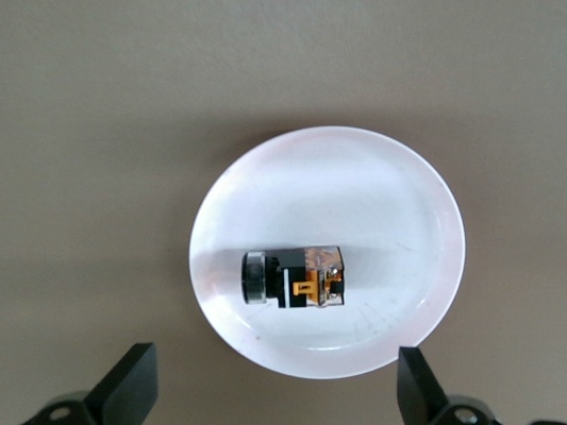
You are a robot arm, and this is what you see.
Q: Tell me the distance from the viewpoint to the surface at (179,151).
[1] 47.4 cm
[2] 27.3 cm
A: 2
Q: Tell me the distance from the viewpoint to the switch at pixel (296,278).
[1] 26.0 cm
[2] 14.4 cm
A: 1
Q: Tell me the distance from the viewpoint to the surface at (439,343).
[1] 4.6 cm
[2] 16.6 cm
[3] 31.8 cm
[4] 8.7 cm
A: 3
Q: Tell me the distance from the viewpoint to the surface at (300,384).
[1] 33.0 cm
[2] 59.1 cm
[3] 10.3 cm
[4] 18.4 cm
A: 1
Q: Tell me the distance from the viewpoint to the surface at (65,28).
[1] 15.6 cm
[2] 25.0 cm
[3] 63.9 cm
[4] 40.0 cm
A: 2
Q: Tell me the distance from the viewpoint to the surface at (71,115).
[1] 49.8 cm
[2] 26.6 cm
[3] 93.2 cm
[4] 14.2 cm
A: 2
